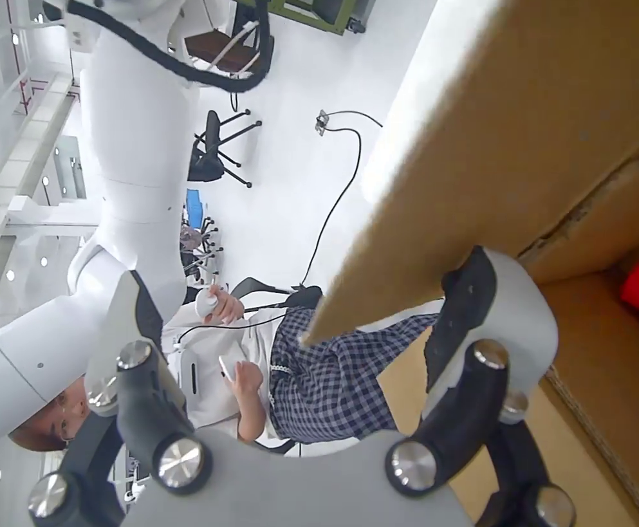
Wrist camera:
distance camera to point x=322, y=222: 6.0 ft
point x=592, y=328 vs point x=165, y=425 nearer: point x=165, y=425
point x=249, y=196 vs point x=613, y=294 depth delta: 9.0 ft
point x=338, y=214 ↔ point x=249, y=196 distance: 5.0 ft
